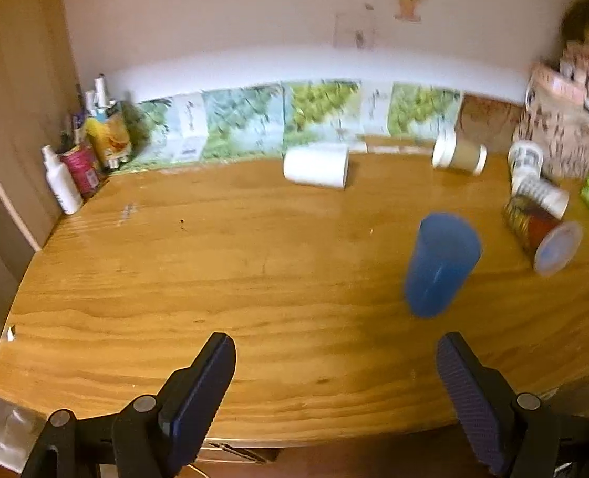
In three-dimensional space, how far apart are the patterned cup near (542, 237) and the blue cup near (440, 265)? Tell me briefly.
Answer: About 19.7 cm.
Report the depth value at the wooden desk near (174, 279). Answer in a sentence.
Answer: The wooden desk near (174, 279) sits about 37.8 cm away.
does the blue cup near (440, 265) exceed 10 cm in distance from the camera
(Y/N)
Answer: Y
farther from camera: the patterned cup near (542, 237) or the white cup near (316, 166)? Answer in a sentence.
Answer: I'd go with the white cup.
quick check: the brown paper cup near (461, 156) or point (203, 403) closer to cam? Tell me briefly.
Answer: Going with point (203, 403).
